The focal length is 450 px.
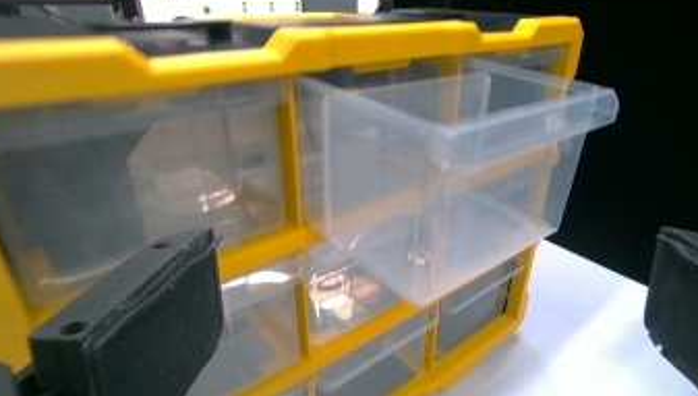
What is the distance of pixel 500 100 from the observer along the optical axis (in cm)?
26.0

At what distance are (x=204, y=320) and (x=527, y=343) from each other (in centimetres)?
44.2

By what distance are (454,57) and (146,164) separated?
0.182 m

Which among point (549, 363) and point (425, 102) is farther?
point (549, 363)

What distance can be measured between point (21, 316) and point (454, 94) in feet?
0.712

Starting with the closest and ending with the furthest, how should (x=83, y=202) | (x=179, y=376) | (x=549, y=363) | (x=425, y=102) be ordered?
(x=179, y=376), (x=83, y=202), (x=425, y=102), (x=549, y=363)

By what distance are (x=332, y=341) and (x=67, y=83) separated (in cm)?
21.0

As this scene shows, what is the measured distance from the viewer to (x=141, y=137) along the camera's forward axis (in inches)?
7.29

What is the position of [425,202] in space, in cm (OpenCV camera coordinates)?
(2.9, 0.2, 16.7)

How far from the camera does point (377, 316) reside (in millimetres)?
320

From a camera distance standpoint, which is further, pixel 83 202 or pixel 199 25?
pixel 199 25

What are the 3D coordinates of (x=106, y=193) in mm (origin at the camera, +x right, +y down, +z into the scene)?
(-95, -1, 185)

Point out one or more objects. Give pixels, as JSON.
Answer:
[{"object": "pulled-out drawer", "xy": [462, 177]}]

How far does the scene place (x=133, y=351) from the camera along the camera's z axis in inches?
2.66

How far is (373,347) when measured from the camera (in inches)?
12.40

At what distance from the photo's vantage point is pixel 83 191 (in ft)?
0.589

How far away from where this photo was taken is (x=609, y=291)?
0.528m

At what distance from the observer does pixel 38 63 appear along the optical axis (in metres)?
0.151
